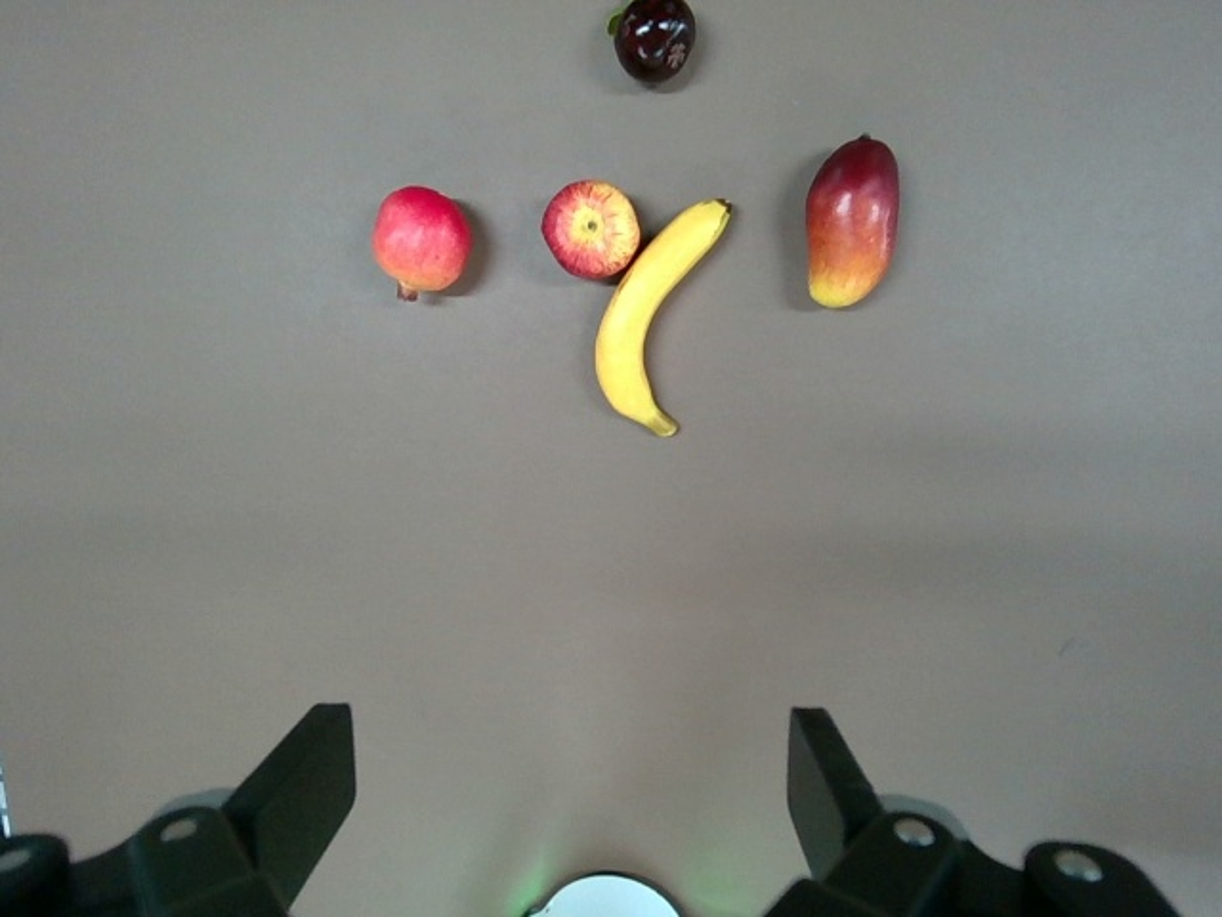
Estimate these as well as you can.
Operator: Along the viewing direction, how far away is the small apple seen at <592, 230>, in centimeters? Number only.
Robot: 54.8
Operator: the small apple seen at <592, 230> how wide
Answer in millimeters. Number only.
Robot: 68
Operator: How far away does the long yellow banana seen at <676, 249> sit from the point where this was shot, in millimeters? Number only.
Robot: 568
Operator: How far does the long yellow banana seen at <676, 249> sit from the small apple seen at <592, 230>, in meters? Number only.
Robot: 0.067
